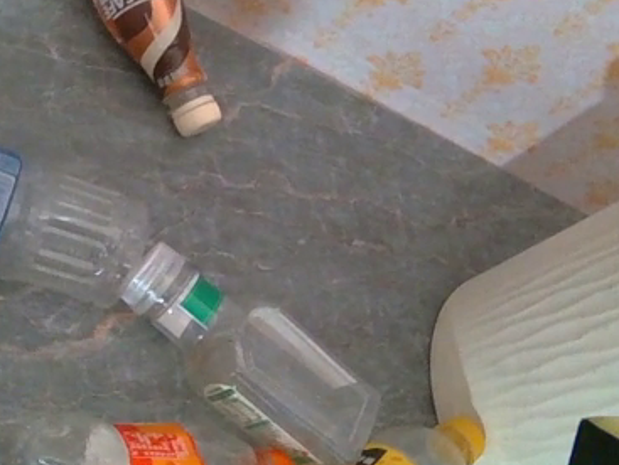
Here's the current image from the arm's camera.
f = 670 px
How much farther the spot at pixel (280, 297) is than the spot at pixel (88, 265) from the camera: 13.2 cm.
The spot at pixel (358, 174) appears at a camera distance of 55.7 cm.
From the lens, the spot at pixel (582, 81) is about 58.7 cm away.
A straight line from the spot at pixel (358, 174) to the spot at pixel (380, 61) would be 10.2 cm long.
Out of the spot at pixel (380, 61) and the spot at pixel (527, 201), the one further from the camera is the spot at pixel (527, 201).
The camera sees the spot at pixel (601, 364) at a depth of 39.1 cm.
